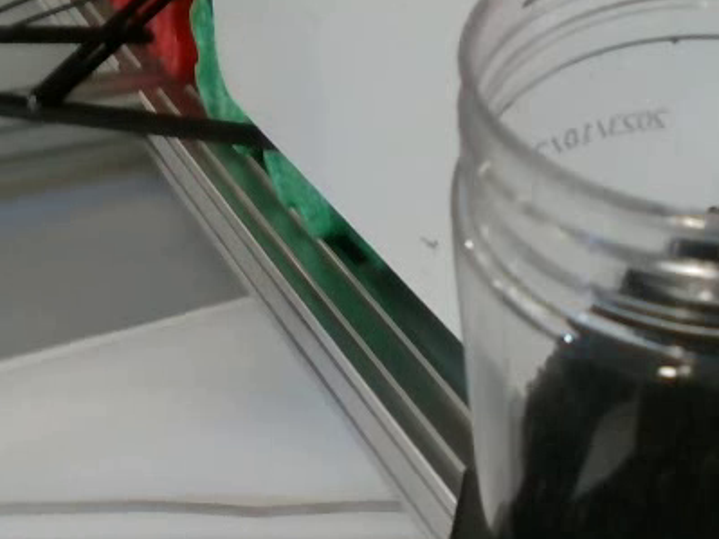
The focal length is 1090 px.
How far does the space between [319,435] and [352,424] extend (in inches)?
1.22

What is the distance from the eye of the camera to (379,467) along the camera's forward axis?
2.407 ft

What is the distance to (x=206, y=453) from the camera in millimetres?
765

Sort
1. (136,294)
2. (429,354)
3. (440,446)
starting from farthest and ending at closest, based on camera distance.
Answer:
1. (136,294)
2. (429,354)
3. (440,446)

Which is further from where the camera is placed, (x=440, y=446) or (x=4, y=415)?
(x=4, y=415)

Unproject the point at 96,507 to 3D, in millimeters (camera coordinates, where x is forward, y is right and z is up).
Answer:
(723, -171, -156)

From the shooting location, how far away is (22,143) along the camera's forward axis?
1044 millimetres

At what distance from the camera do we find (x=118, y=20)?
2.937ft

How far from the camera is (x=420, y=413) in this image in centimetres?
68.6

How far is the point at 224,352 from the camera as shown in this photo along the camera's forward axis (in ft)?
2.806

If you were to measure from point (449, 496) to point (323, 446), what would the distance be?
0.160 m

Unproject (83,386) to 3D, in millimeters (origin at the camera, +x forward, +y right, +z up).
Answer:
(818, -201, -87)

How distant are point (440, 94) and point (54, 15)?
0.803 m

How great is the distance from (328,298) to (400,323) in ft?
0.192

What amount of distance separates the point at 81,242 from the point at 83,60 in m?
0.201

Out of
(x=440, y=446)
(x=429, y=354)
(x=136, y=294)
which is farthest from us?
(x=136, y=294)

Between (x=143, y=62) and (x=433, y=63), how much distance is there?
666 millimetres

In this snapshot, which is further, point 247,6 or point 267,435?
point 267,435

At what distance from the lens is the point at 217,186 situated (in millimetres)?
934

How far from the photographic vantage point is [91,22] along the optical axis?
116.5 centimetres

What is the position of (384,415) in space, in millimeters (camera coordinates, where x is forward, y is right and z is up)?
(697, 16, -94)

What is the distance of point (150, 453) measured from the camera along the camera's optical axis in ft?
2.507

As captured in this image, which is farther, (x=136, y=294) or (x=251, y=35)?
(x=136, y=294)
